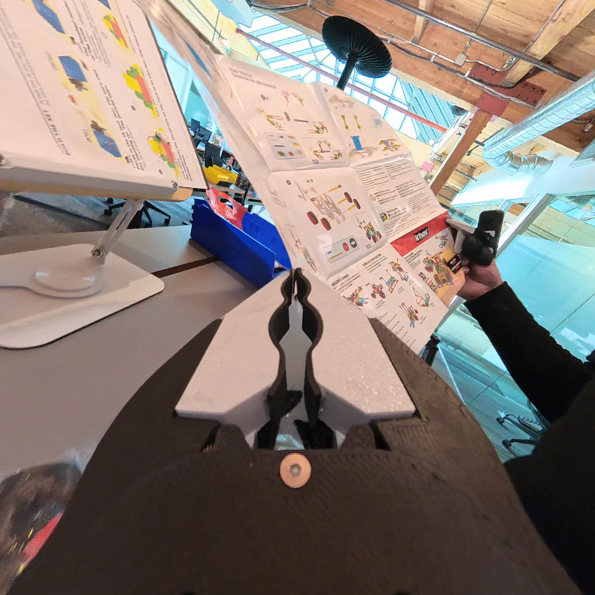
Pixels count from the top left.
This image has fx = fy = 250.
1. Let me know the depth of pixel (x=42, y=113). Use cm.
Depth: 24.1 centimeters.
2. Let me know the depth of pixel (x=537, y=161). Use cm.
Depth: 365.2 centimeters.
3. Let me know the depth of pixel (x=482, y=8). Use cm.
Depth: 265.0 centimeters.
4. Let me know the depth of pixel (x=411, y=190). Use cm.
Depth: 47.6 centimeters.
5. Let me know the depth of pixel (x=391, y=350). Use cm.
Depth: 8.1 centimeters.
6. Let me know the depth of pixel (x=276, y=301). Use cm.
Depth: 10.4 centimeters.
